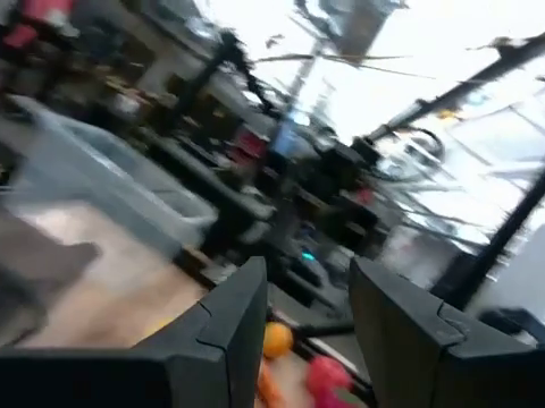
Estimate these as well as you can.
- Give me the direct distance from the spot at pixel x=177, y=158 to the spot at pixel x=286, y=76. Report lengths in feet.
- 11.9ft.
- Give me the direct distance from the spot at pixel x=428, y=202 to the spot at pixel x=509, y=82. Report lengths in feet.
- 4.9ft.
- Give me the direct distance from the spot at pixel x=433, y=200 to the spot at pixel x=342, y=52. Report lengths in feet.
- 6.6ft.
- Estimate depth: the spot at pixel x=509, y=82. Report lengths in feet.
- 11.6ft.
